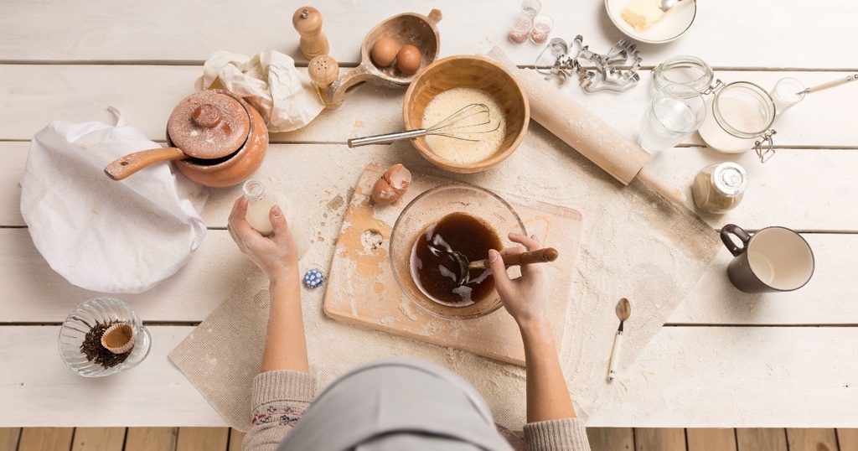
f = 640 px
Q1. Teleop here, how wide is the wooden tray at pixel x=395, y=309 so I can set the jaws?
(A) 25.9 cm
(B) 17.7 cm
(C) 55.8 cm
(D) 38.0 cm
A1. A

Q2. how big is the terracotta pot at pixel x=206, y=141 lengthwise
(A) 24.9 cm
(B) 13.4 cm
A2. A

Q3. 4.1 cm of clearance, enough for the rolling pin at pixel x=586, y=132?
(A) No
(B) Yes
A3. A

Q4. Measured side to side, is the white cloth at pixel x=108, y=208 larger than 18 cm?
(A) No
(B) Yes
A4. B

Q5. width of the terracotta pot at pixel x=206, y=141?
(A) 6.5 cm
(B) 14.3 cm
A5. B

Q6. Is the beige linen napkin at pixel x=603, y=269 or the rolling pin at pixel x=586, y=132 the larger object?
(A) the beige linen napkin
(B) the rolling pin
A6. A

Q7. What's the overall length of the wooden tray at pixel x=395, y=309?
(A) 37.9 cm
(B) 23.5 cm
A7. A

Q8. Give the true size of the whisk at pixel x=445, y=127 along its longest axis.
(A) 24.8 cm
(B) 13.8 cm
A8. A

